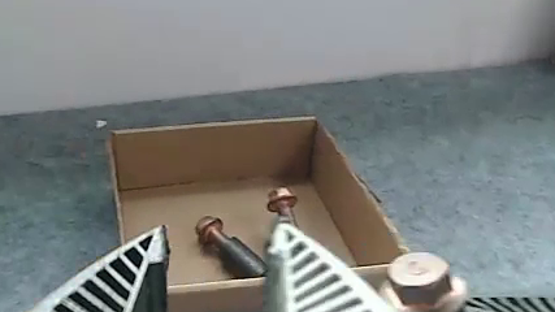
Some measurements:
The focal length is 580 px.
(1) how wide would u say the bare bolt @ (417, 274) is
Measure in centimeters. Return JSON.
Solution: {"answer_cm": 1.5}
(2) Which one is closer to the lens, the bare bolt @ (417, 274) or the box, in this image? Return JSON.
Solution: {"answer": "bare bolt"}
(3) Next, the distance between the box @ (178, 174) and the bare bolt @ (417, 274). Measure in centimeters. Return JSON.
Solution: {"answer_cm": 29.3}
